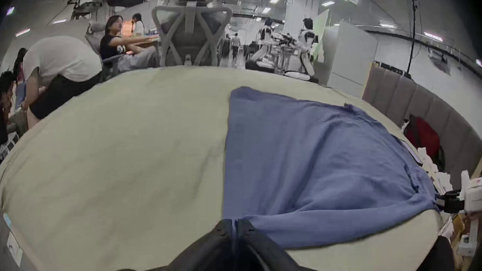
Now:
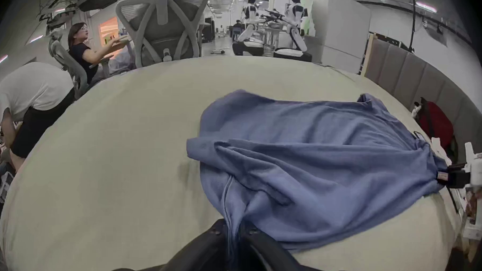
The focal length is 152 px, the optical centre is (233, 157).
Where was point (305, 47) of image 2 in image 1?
[312, 72]
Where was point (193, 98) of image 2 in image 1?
[217, 90]
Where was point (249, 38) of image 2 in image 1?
[262, 59]
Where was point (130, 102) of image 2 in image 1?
[163, 87]
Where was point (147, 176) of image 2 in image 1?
[186, 122]
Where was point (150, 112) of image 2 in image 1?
[183, 93]
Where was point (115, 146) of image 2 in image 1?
[155, 107]
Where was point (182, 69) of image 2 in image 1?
[204, 73]
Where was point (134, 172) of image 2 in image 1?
[175, 119]
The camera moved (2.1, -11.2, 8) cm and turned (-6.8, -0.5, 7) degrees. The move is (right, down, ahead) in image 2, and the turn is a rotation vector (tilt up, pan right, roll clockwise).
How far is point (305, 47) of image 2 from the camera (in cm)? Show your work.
Match in image 1: (312, 72)
Lens distortion: too large to triangulate
Depth ≈ 211.5 cm
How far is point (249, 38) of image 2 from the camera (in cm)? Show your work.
Match in image 1: (262, 59)
Lens distortion: too large to triangulate
Depth ≈ 280.3 cm
